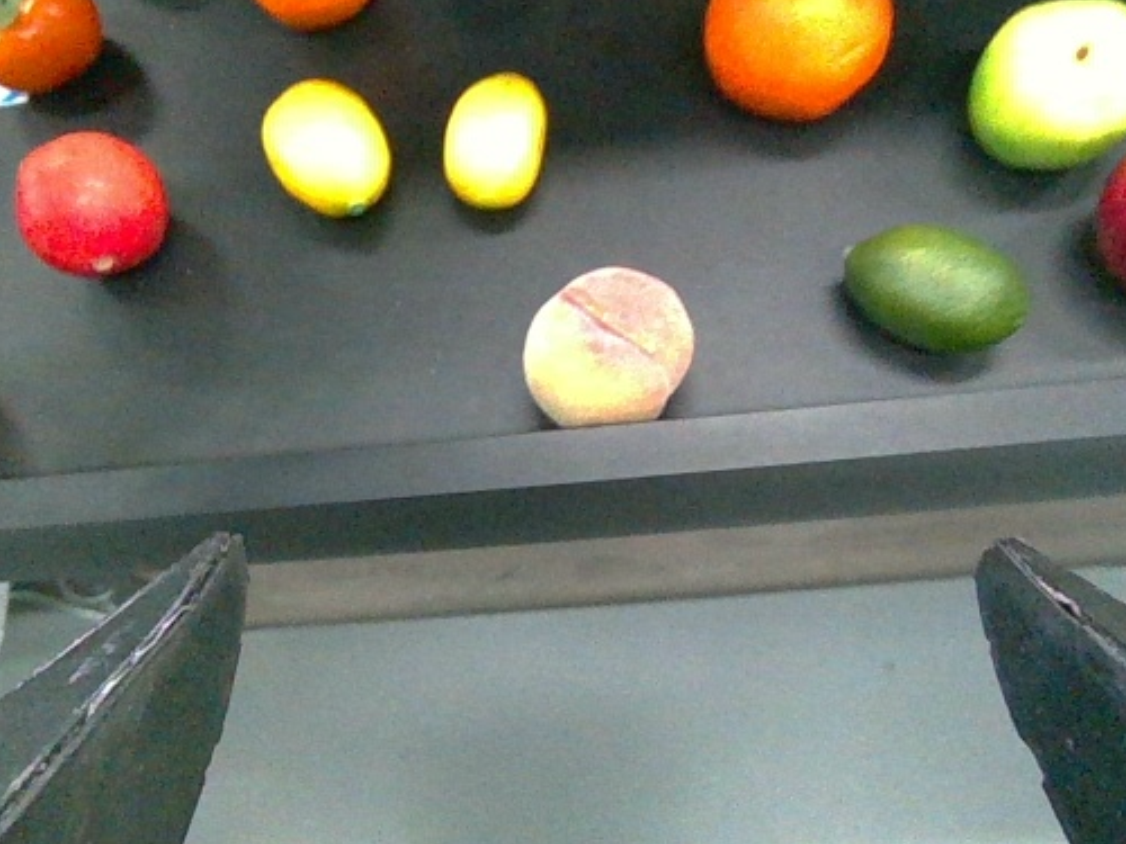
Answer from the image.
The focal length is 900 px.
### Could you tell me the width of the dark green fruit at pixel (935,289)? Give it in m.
I'd estimate 0.057 meters.

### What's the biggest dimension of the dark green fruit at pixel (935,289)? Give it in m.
Looks like 0.080 meters.

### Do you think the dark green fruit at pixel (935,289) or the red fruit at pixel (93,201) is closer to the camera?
The dark green fruit, I think.

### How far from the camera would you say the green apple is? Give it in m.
Roughly 0.419 meters.

